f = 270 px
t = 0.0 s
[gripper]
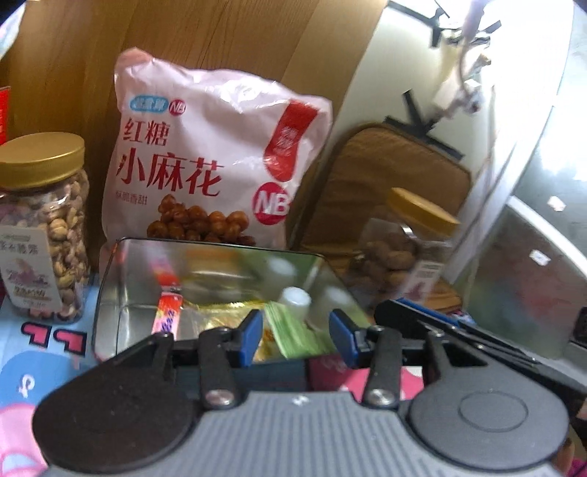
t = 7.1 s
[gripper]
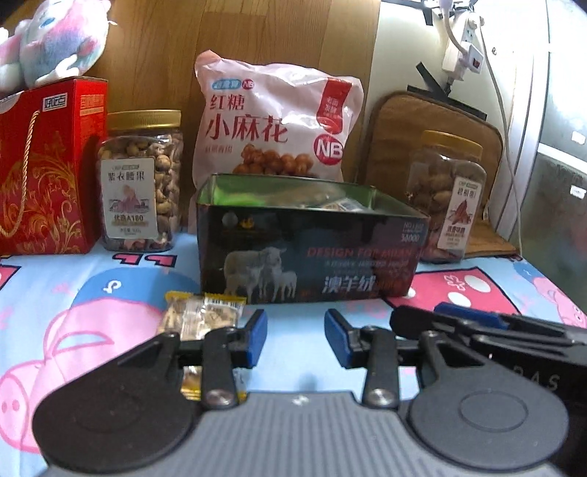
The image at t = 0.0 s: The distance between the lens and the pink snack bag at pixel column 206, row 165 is 21.6 centimeters.
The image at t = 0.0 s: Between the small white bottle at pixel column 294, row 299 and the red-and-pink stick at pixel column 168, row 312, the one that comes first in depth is the red-and-pink stick.
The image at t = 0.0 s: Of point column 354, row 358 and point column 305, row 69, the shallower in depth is point column 354, row 358.
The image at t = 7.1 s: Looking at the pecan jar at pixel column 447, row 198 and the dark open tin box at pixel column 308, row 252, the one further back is the pecan jar.
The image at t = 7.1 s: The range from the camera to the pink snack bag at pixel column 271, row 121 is 29.4 centimeters.
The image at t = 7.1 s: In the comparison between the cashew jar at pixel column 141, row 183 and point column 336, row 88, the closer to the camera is the cashew jar at pixel column 141, row 183.
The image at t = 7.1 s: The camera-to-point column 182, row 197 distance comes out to 33.0 centimeters.
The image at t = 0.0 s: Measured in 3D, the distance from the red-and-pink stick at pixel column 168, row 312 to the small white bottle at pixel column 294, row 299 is 12.5 centimeters.
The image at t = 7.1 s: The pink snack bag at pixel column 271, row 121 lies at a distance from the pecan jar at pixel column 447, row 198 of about 23.4 centimeters.
